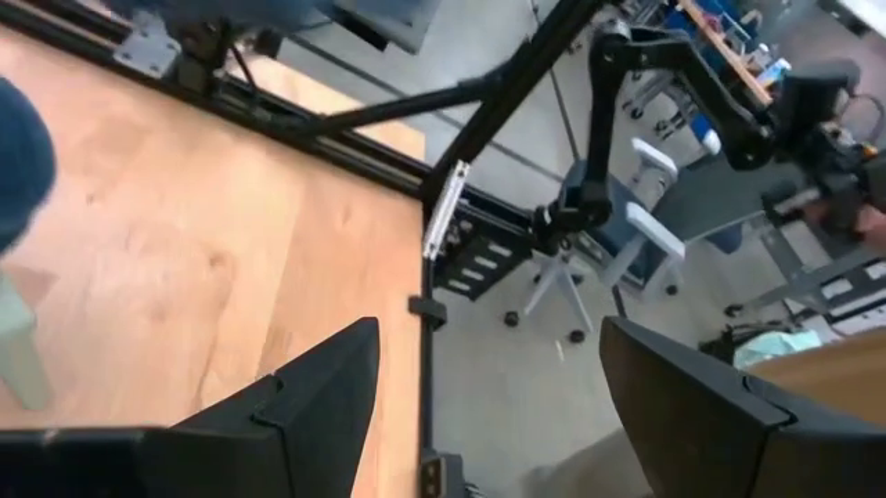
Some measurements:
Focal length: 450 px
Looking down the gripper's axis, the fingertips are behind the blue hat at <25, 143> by 8 in.
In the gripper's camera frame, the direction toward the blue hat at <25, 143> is up.
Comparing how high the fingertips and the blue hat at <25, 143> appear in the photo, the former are lower.
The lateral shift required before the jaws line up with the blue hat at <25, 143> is 11 in to the left.
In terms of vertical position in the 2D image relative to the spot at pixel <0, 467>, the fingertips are further up.
